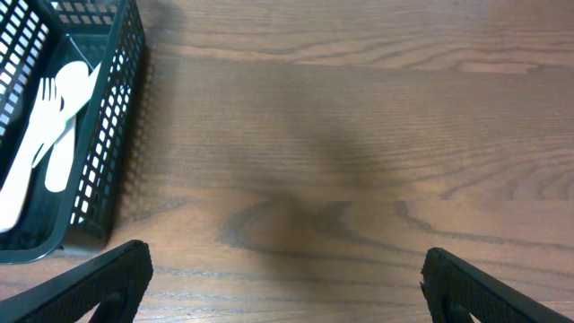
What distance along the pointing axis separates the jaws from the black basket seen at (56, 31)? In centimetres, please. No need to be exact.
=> 30
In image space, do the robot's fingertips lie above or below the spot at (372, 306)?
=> above
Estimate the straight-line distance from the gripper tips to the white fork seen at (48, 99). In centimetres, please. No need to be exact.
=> 34
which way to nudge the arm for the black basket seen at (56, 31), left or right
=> left
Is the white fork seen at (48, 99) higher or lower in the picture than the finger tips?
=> higher
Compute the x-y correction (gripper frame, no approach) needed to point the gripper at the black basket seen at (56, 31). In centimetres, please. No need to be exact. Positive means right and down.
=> [-27, -7]
